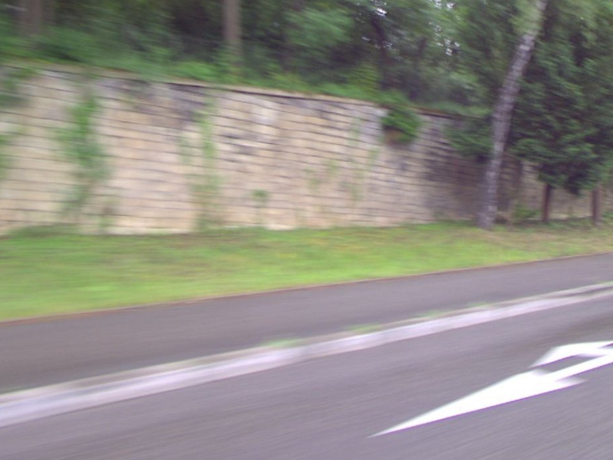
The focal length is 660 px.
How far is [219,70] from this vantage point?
48.6ft

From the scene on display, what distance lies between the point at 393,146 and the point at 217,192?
5.52 m

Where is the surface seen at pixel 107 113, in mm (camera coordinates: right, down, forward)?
(-3758, -2132, 12647)

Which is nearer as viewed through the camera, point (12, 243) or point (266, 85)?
point (12, 243)

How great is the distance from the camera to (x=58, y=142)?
12.1 m

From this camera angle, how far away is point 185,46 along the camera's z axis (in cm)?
1637

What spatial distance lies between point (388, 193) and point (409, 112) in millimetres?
2162

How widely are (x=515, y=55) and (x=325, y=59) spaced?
738cm

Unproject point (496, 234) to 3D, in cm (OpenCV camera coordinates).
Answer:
(484, 13, 1653)

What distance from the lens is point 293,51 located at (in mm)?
18913

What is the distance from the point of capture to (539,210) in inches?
834

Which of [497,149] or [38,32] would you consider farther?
[497,149]

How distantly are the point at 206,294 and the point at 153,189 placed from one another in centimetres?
525

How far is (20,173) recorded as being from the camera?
11.7 meters

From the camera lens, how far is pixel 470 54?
1637 cm

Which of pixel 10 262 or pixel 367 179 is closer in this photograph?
pixel 10 262

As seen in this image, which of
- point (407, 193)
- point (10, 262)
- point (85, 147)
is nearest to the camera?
point (10, 262)

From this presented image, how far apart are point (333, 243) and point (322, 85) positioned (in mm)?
4561

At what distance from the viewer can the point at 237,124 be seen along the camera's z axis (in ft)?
47.1

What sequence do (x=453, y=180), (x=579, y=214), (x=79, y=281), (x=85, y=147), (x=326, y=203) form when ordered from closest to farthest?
(x=79, y=281), (x=85, y=147), (x=326, y=203), (x=453, y=180), (x=579, y=214)

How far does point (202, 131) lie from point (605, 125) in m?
10.4

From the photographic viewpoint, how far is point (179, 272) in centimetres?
1010

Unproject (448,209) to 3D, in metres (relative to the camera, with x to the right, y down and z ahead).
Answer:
(4.15, -0.59, 18.94)
